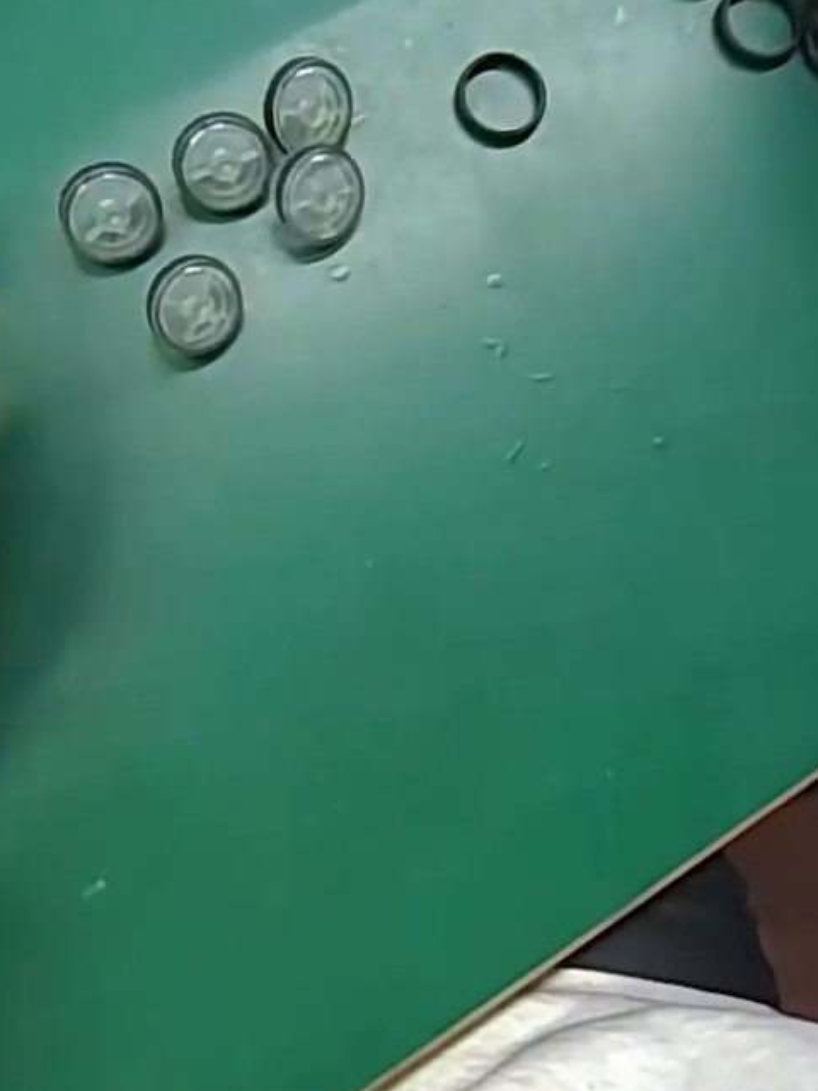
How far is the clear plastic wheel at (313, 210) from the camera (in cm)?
27.5
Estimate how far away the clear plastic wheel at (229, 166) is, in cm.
27.3
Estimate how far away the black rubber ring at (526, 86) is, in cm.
29.2
